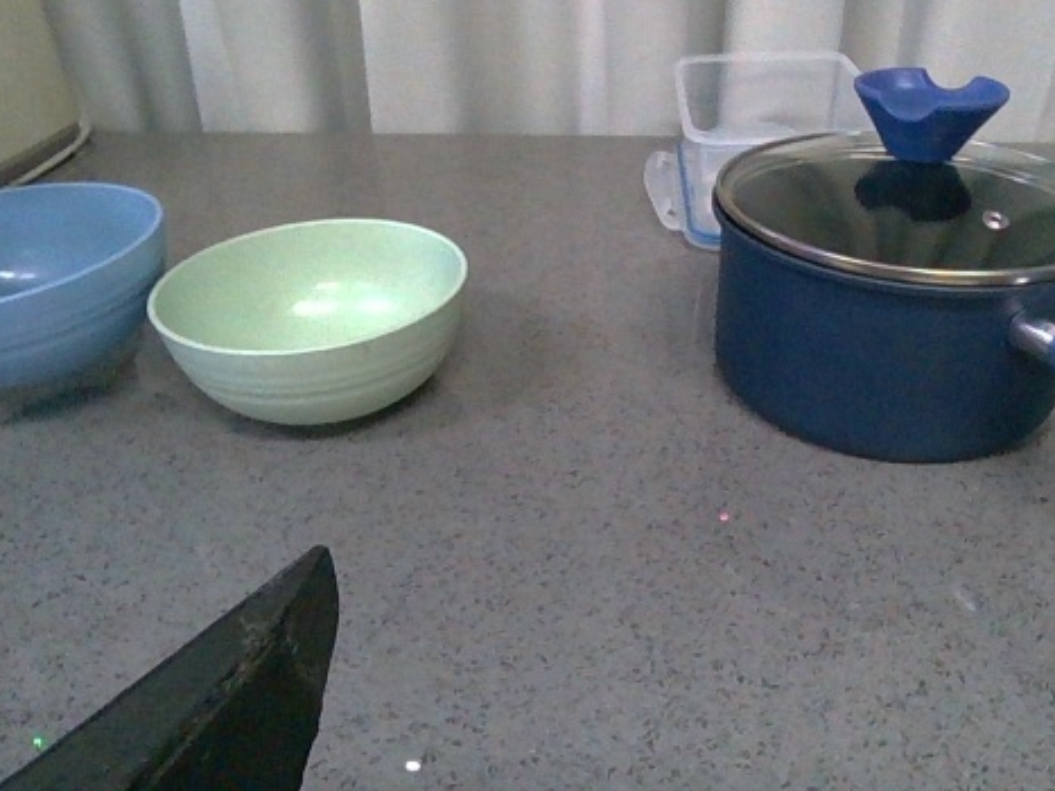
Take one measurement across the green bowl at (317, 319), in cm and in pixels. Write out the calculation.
Physical size ~ 12.4 cm
Edge pixels: (152, 322), (459, 322)
Size in the image = 459 - 152 = 307 px
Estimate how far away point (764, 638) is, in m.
0.290
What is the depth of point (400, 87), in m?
0.756
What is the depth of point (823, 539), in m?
0.333
